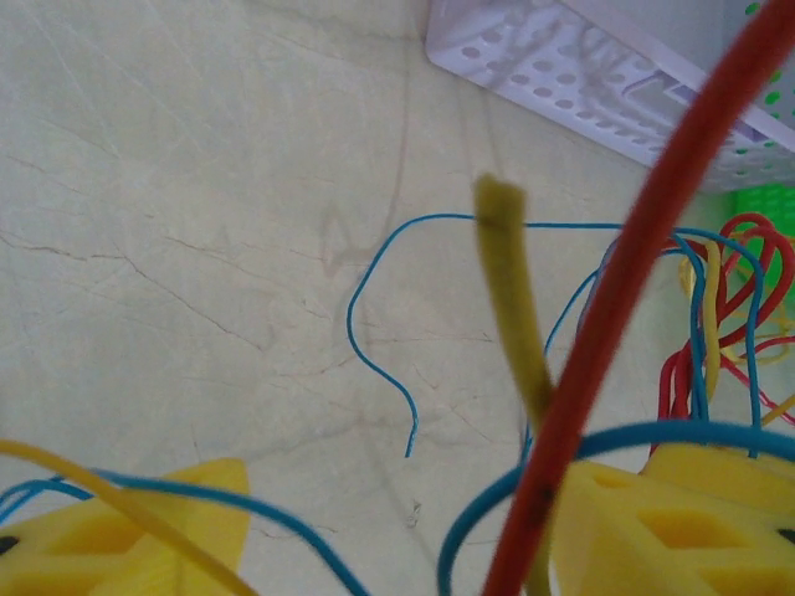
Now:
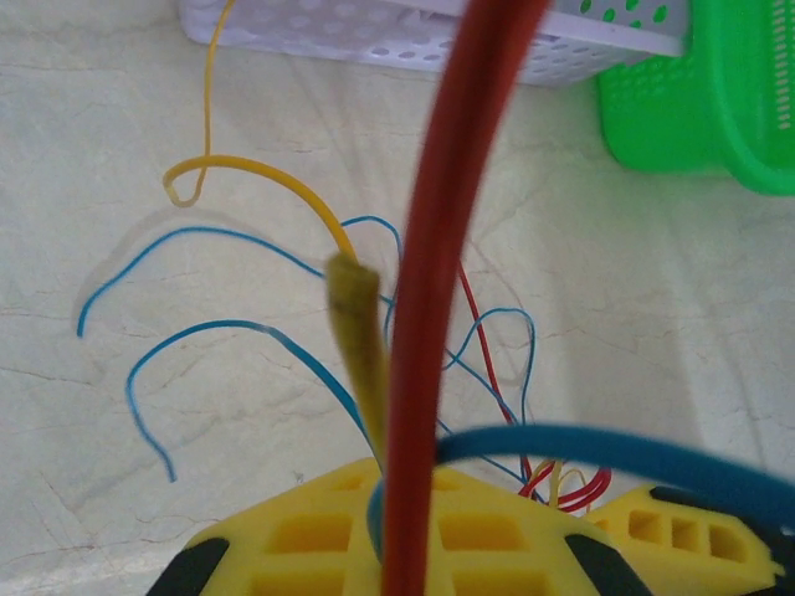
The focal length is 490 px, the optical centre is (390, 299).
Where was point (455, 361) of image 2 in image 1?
hidden
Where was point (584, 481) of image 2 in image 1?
hidden
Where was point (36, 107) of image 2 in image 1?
[291, 77]
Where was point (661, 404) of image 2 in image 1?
hidden
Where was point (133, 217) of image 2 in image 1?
[340, 199]
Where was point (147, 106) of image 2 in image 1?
[377, 104]
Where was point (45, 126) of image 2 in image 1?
[293, 95]
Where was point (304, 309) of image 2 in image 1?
[460, 333]
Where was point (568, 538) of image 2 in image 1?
on the gripper
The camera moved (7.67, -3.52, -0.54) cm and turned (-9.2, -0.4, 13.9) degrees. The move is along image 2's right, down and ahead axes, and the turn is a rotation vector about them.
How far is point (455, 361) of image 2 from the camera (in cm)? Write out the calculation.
In image 1: hidden, so can't triangulate
Depth by eye ≈ 28.1 cm
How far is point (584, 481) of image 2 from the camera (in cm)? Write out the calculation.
In image 1: hidden, so can't triangulate
Depth by eye ≈ 32.3 cm
